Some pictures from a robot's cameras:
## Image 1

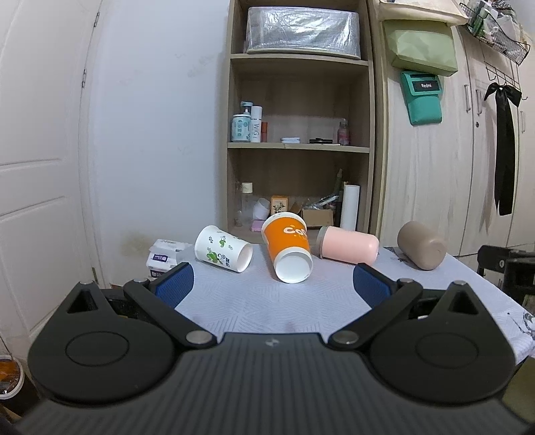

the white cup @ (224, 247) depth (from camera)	415 mm
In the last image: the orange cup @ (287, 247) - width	73 mm
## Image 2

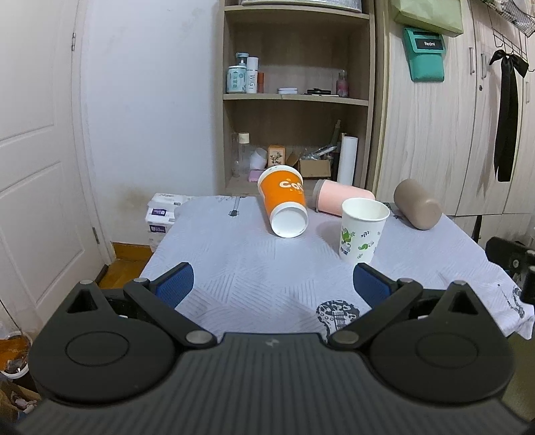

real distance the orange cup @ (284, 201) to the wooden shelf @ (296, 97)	481 mm
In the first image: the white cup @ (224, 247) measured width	61 mm
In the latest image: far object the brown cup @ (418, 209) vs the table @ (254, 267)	The brown cup
